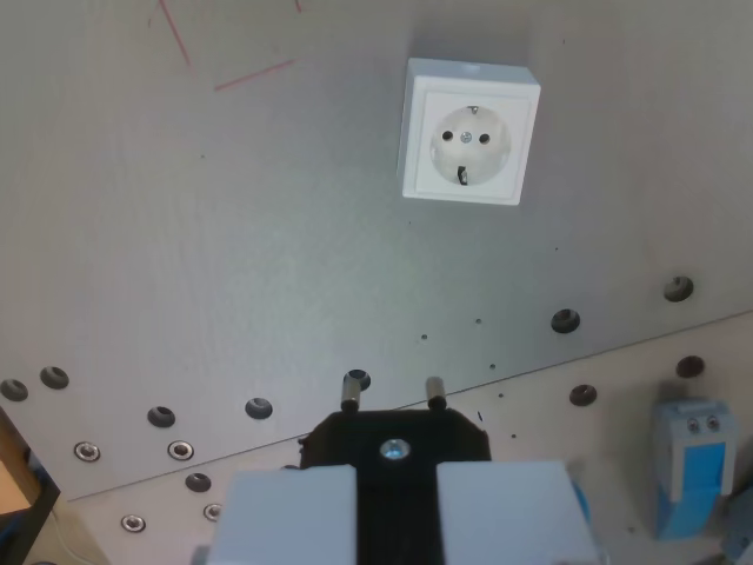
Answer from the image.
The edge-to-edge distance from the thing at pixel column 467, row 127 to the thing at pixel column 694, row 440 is 19 centimeters.
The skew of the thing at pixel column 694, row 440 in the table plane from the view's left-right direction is 83°.
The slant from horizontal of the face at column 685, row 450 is 5°.
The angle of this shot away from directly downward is 27°.
